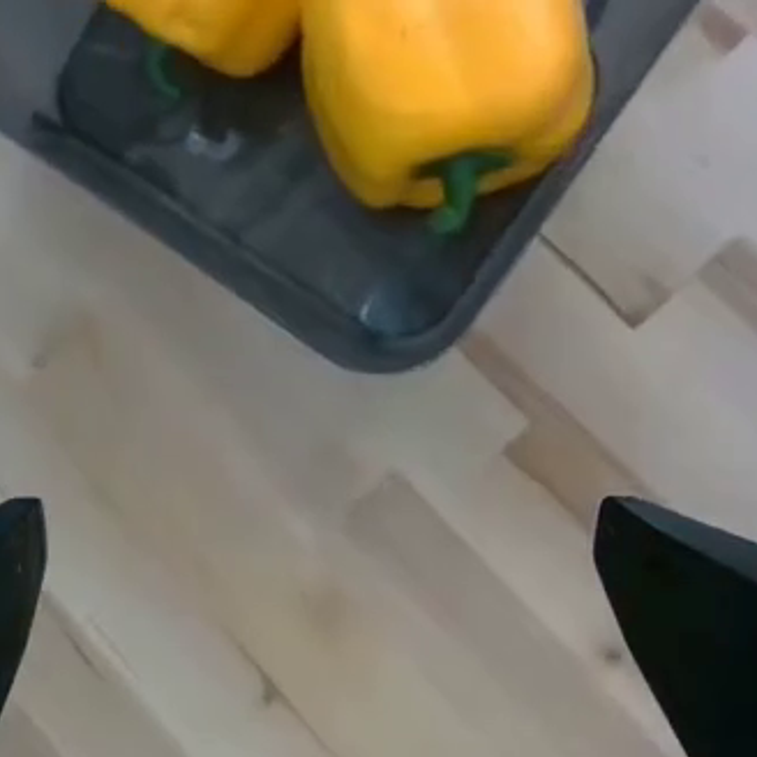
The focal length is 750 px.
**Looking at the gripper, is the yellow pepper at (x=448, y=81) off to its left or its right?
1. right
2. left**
1

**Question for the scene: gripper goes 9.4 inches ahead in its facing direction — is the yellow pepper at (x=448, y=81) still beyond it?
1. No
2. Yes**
1

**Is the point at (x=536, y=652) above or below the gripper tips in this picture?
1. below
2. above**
1

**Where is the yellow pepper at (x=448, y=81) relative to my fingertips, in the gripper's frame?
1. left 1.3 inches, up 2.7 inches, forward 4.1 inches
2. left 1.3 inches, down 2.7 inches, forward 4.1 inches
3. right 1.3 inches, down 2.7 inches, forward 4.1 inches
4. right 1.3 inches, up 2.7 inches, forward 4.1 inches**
4

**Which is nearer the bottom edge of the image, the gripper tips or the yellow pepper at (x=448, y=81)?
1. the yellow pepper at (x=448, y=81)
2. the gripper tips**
2

